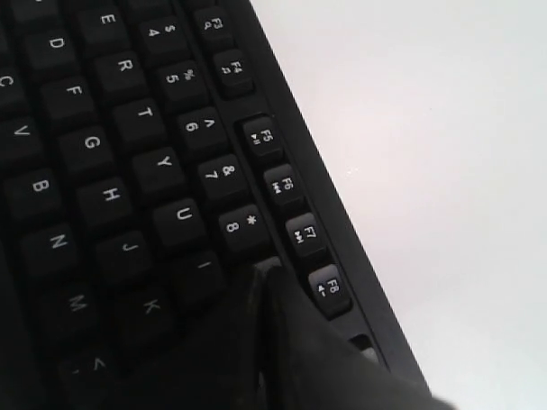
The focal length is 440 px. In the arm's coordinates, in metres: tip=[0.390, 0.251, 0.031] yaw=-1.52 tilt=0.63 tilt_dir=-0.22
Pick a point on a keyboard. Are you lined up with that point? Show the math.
Keyboard: at (147, 164)
Going straight down, the gripper lands at: (248, 320)
Error right in the picture ≈ -0.035 m
Error up in the picture ≈ 0.049 m
Picture right, in the arm's axes = (cos(yaw), sin(yaw)) = (cos(-1.52), sin(-1.52)) = (0.051, -0.999)
Picture up, in the arm's axes = (-sin(yaw), cos(yaw)) = (0.999, 0.051)
Move = error right × picture right + error up × picture up = -0.035 × (0.051, -0.999) + 0.049 × (0.999, 0.051) = (0.047, 0.037) m
Target = tip + move = (0.390, 0.251) + (0.047, 0.037) = (0.437, 0.288) m
Distance to move = √(0.047² + 0.037²) = 0.060 m
Lined up (within 0.02 m)? 0.060 ≥ 0.02, so no
